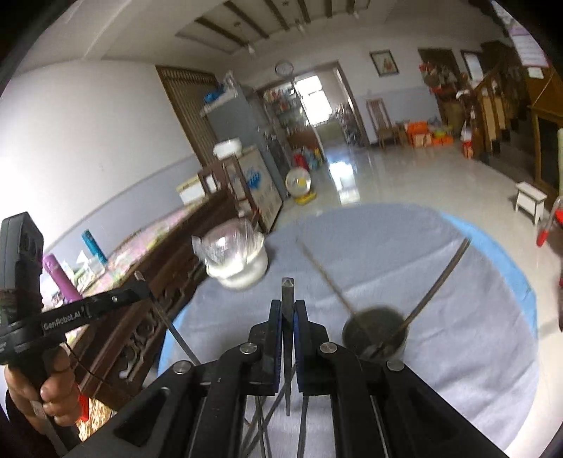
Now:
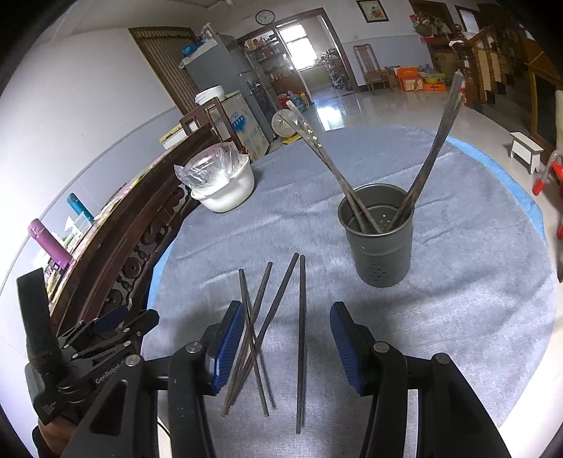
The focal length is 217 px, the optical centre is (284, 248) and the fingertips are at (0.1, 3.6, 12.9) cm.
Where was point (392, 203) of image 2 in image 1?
[390, 325]
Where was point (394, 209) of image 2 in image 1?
[391, 331]
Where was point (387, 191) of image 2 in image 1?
[388, 316]
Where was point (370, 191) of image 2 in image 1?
[372, 314]
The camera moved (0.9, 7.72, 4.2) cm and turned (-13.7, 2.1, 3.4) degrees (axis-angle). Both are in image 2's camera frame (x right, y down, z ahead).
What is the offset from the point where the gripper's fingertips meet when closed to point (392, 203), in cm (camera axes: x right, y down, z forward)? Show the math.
Match in image 1: (390, 325)
Lens distortion: too large to triangulate
Depth ≈ 22.3 cm
Right of the camera ≈ 12.3 cm
Down from the camera ≈ -5.2 cm
From the fingertips = (right, down, depth) - fingertips = (12.3, -5.2, 22.3) - (0.1, 3.6, 12.9) = (12.2, -8.8, 9.4) cm
If I closed now, would that point be between the fingertips? no
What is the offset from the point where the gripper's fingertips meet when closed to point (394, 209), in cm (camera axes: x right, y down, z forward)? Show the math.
Match in image 1: (391, 331)
Lens distortion: too large to triangulate
Depth ≈ 22.6 cm
Right of the camera ≈ 12.7 cm
Down from the camera ≈ -4.6 cm
From the fingertips = (right, down, depth) - fingertips = (12.7, -4.6, 22.6) - (0.1, 3.6, 12.9) = (12.6, -8.2, 9.7) cm
If I closed now, would that point be between the fingertips? no
